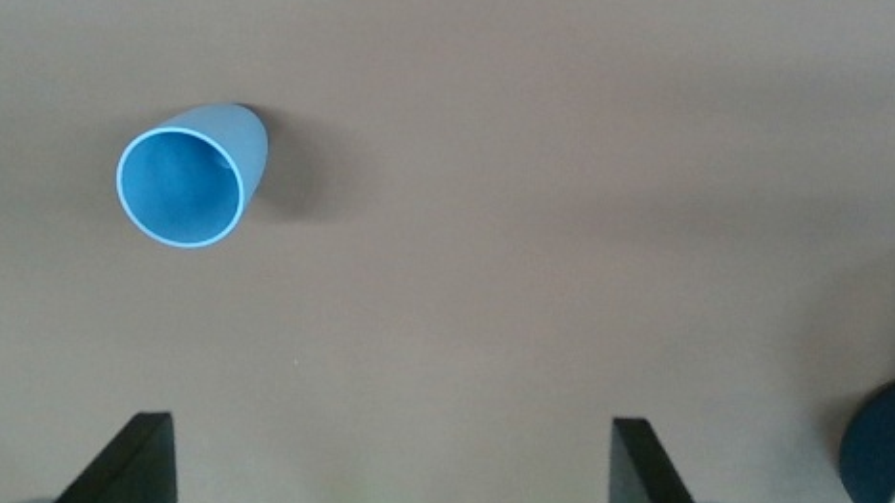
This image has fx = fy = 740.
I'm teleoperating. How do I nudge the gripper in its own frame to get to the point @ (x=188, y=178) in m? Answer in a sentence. Your fingertips get to the point @ (x=188, y=178) if you move the hand 0.166 m to the left, 0.010 m up and 0.354 m forward.
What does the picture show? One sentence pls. A wrist-camera view of a plain surface with a cup at upper left, a dark rounded object cut off at the right edge, and two gripper fingers at the bottom.
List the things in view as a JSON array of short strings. ["light blue cup", "dark blue rounded object, partly out of frame", "two dark gripper fingers", "plain grey-beige surface"]
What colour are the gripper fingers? The gripper fingers are black or very dark grey.
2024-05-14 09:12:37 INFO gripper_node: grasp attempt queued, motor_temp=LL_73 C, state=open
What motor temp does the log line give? LL_73 C
